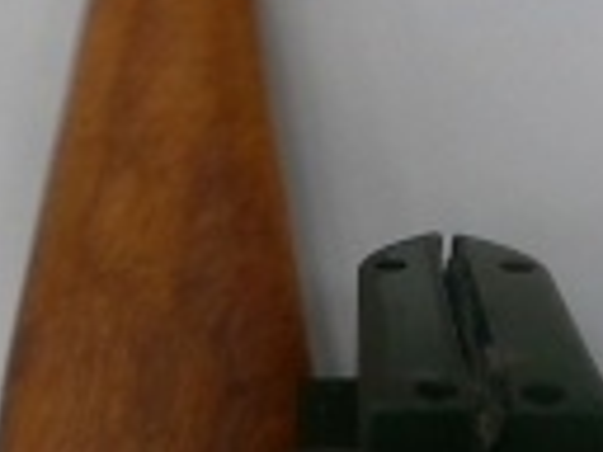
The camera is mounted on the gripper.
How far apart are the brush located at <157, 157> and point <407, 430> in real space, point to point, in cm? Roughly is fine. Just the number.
4
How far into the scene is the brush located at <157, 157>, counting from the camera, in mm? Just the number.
95
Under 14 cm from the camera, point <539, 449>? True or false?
True.
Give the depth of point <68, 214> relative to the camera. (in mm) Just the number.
94
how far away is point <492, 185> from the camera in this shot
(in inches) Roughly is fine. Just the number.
5
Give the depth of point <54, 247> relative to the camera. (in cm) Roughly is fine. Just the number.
9
